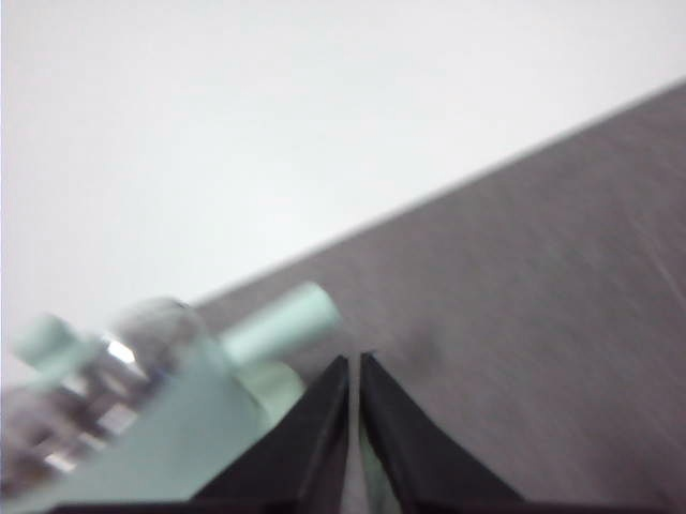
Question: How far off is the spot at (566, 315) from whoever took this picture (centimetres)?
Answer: 36.7 cm.

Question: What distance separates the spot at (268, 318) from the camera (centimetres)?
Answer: 31.4 cm.

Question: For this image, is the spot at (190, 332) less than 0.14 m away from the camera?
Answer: Nope.

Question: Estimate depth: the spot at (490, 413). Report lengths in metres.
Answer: 0.320 m.

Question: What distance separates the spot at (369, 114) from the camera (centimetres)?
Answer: 68.4 cm.

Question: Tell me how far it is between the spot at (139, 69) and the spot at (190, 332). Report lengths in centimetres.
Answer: 52.7 cm.

